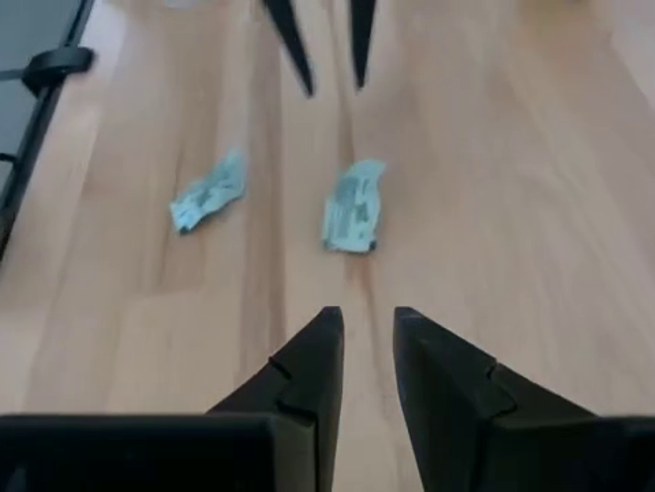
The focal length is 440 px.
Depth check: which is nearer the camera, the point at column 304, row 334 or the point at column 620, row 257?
The point at column 304, row 334

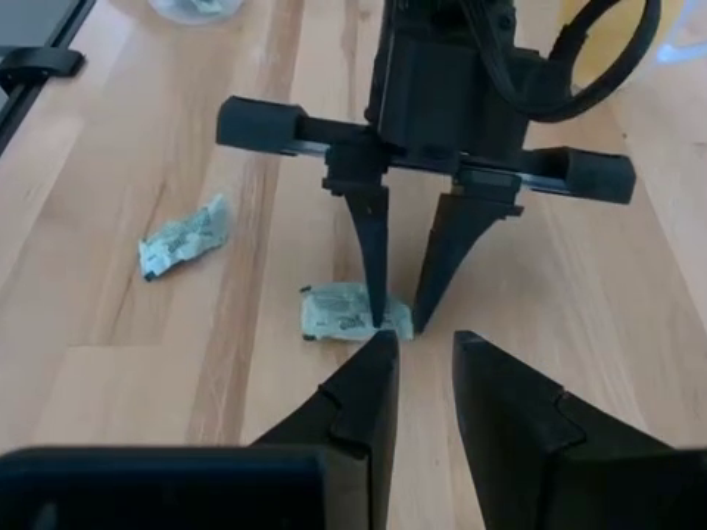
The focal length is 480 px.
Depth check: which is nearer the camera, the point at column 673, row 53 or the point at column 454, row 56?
The point at column 454, row 56

